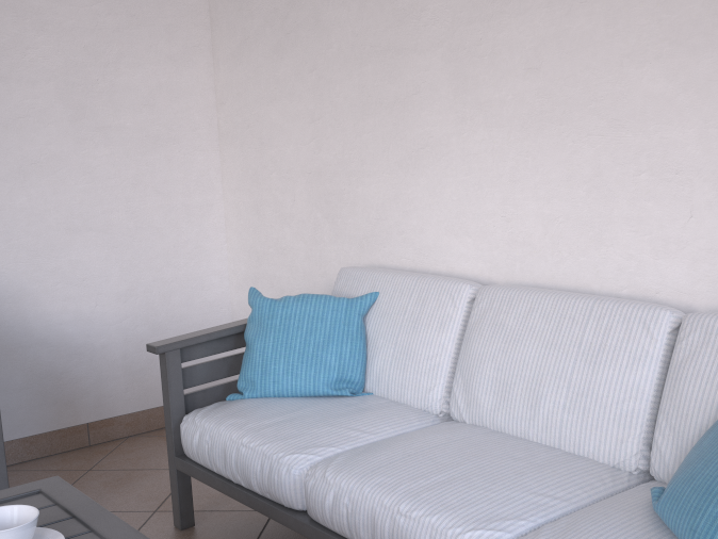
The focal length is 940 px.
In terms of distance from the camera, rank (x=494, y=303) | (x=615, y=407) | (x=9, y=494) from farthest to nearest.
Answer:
(x=494, y=303)
(x=615, y=407)
(x=9, y=494)

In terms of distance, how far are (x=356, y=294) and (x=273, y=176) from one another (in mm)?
928

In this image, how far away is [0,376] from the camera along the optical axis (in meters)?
3.63

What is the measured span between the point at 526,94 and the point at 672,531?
137cm

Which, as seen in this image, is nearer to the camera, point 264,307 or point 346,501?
point 346,501

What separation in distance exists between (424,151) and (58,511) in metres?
1.65

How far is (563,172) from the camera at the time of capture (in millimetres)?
2602

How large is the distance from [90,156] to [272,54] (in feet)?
2.70

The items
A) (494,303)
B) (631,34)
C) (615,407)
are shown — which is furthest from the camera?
(494,303)

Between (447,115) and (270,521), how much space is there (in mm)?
1395

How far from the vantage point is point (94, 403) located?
386cm

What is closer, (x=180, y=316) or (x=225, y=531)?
(x=225, y=531)

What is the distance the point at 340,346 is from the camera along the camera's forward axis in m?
2.89

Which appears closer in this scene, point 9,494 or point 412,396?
point 9,494

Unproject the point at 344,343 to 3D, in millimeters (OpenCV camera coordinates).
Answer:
(-44, 227, 2893)

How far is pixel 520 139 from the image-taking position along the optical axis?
271 cm

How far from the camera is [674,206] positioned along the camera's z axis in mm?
2327

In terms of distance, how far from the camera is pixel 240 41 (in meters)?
3.87

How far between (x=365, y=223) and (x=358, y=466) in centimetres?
125

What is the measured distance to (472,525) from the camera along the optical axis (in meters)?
1.92

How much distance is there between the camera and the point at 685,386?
2.05 m

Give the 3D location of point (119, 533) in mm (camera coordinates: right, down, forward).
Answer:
(-448, 495, 1779)

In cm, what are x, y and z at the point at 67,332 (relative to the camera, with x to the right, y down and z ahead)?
(-115, 25, 378)
